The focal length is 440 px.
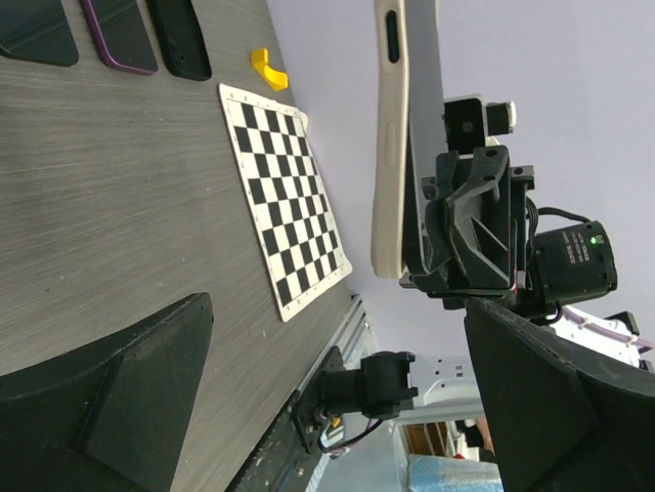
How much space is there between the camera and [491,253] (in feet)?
0.853

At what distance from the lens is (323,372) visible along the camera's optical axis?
2.238 feet

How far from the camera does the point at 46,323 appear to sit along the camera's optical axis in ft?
1.024

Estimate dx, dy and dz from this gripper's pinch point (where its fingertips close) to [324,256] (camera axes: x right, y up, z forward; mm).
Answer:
(-7, -1, 674)

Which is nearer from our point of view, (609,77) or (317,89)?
(609,77)

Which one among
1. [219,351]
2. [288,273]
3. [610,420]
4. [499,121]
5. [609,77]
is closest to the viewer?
[610,420]

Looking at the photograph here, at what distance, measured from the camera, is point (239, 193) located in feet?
1.933

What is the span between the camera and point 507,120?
32.4cm

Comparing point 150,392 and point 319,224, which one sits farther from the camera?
point 319,224

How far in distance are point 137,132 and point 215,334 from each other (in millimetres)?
219

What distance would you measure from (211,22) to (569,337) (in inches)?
23.58

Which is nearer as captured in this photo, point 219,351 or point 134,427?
point 134,427

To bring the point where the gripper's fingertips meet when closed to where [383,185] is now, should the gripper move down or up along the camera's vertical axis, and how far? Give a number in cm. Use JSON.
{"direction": "up", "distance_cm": 4.4}

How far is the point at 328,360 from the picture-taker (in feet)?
2.357

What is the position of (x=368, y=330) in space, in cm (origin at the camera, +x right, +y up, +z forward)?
(9.2, -18.5, 96.5)

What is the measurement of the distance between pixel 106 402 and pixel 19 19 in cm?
37.4

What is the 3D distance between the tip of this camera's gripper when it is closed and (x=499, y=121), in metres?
0.243

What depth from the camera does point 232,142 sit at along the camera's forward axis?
0.599 m

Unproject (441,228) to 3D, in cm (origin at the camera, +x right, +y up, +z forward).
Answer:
(5.6, 0.9, 21.4)

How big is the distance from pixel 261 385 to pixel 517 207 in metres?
0.378

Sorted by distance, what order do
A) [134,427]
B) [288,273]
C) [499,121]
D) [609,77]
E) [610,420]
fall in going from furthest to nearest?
[609,77]
[288,273]
[499,121]
[134,427]
[610,420]

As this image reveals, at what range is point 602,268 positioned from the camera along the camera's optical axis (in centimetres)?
31.4

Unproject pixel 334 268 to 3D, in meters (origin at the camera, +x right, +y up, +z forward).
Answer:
(0.014, -0.043, 0.857)

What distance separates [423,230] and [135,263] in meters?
0.293

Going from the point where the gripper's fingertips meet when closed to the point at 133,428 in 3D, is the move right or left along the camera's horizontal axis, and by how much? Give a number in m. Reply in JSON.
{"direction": "left", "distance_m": 0.043}

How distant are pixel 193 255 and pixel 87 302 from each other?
14.2 cm

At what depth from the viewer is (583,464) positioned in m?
0.072
